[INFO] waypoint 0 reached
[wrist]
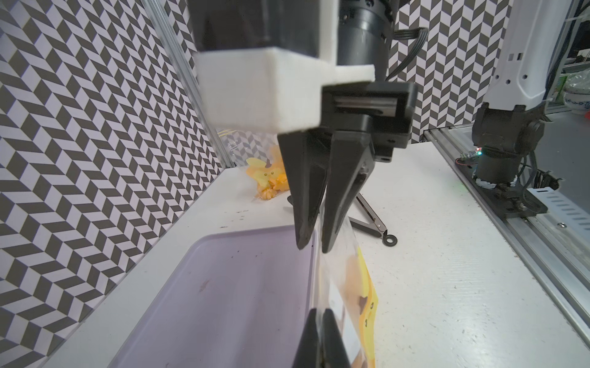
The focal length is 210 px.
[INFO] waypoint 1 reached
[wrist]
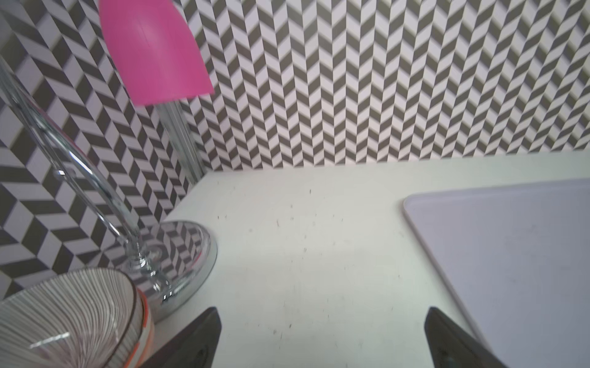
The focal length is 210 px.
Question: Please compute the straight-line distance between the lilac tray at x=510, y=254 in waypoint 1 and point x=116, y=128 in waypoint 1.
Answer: 23.3 in

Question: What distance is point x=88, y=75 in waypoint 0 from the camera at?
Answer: 16.6 in

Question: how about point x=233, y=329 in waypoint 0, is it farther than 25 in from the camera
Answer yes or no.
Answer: no

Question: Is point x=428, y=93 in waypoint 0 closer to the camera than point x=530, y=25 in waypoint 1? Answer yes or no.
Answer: no

